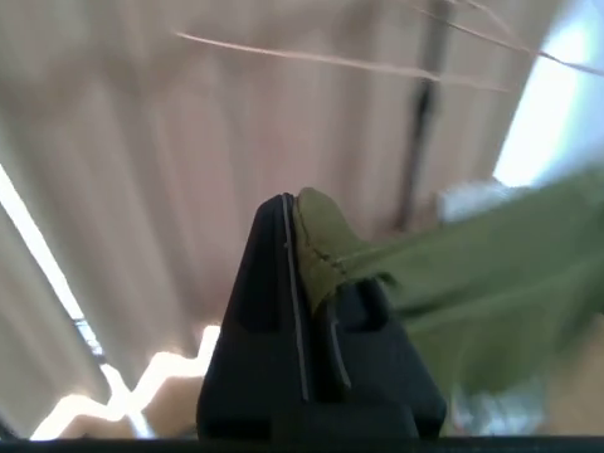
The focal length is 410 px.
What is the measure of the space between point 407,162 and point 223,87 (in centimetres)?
60.2

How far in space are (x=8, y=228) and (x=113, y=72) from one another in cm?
32.6

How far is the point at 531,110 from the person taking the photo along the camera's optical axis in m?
1.291

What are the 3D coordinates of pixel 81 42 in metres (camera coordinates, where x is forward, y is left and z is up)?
(0.573, 0.328, 0.275)

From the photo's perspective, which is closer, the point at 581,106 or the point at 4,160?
the point at 4,160

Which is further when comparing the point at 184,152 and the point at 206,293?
the point at 206,293

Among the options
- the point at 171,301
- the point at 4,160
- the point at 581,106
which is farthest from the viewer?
the point at 581,106

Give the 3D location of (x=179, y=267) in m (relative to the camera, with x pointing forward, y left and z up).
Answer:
(0.920, 0.285, -0.094)

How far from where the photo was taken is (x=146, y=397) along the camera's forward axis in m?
1.052

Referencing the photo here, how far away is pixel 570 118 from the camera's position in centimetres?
122.9

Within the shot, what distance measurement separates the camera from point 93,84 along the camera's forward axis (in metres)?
0.613

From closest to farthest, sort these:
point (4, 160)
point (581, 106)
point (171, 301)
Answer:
point (4, 160) → point (171, 301) → point (581, 106)

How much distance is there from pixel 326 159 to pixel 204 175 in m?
0.310

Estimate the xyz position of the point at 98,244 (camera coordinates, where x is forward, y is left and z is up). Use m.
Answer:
(0.787, 0.411, -0.036)

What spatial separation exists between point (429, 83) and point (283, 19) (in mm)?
446

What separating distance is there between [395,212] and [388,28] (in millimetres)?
546

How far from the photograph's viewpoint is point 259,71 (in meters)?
0.768

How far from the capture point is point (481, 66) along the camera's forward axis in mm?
1092

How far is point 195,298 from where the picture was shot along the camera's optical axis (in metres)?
1.012

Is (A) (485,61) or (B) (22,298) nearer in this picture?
(B) (22,298)

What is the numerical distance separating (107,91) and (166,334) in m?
0.634

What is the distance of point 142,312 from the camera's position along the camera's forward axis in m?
0.946

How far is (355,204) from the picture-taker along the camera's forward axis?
3.718 ft
